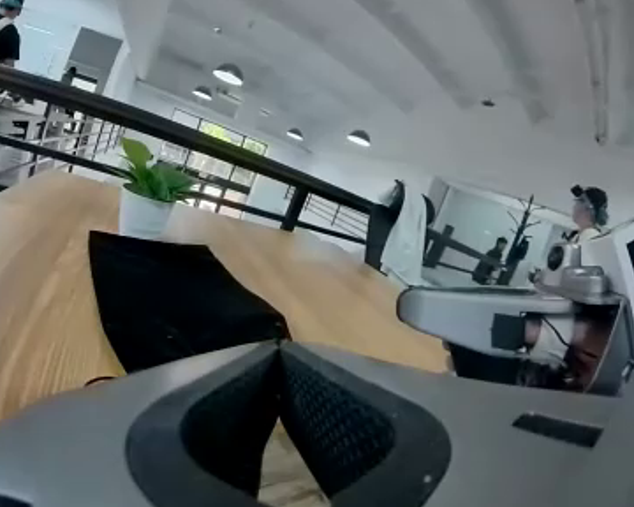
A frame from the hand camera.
Depth-wise, which is further back, the bag @ [171, 294] or pixel [497, 90]? Reply in plain English. Pixel [497, 90].
Where along the depth axis is pixel [208, 400], counting from the camera? A rough figure will do. Reply in plain English. Looks like 68mm.
Check the photo: how much farther is pixel [474, 308] than pixel [324, 352]? A rough figure will do. Reply in plain English. By about 42mm.
At what distance from the camera does pixel [453, 342] appear? A rough figure will do. Reply in plain English. Close to 152mm.
In three-dimensional space, how far apart are pixel [39, 189] and pixel [208, 400]? A rough figure will do. Reply in plain English. I'd say 699mm.
